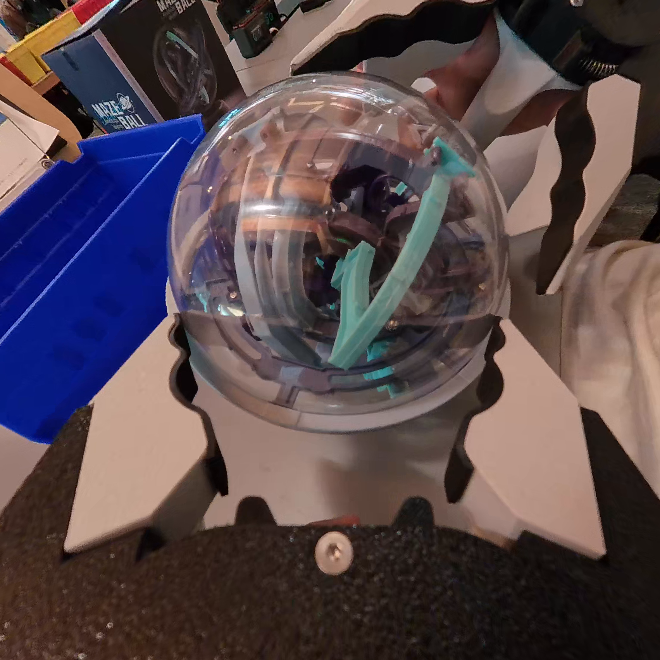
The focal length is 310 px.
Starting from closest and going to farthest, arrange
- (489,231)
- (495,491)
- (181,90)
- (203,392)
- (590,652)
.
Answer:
(590,652), (495,491), (489,231), (203,392), (181,90)

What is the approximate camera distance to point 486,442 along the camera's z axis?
7.1cm

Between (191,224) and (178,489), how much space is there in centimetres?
8.9

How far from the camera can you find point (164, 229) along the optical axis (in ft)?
0.924

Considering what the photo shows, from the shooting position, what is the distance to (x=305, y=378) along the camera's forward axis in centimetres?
11.0

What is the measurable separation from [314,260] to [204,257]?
0.040 m

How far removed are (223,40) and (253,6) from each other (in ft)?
8.283

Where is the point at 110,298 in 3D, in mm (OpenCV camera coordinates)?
(-172, -24, 250)

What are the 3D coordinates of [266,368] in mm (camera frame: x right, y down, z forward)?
(-22, 14, 111)

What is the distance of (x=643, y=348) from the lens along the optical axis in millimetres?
191

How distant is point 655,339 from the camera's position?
7.92 inches

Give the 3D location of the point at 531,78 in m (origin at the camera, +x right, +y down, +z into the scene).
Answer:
(0.098, -0.122, 0.154)

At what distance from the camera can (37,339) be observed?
0.691ft

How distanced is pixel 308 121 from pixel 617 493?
0.429 ft

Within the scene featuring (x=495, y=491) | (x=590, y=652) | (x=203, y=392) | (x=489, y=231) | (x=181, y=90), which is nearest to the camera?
(x=590, y=652)

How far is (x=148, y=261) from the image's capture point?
273mm

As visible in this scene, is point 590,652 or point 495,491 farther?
point 495,491

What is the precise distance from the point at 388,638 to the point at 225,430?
0.210 m

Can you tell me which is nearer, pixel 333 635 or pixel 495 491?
pixel 333 635

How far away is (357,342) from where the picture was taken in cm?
9.9

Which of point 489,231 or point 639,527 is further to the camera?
point 489,231

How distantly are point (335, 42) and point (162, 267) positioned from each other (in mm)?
230

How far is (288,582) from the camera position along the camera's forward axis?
0.046 metres
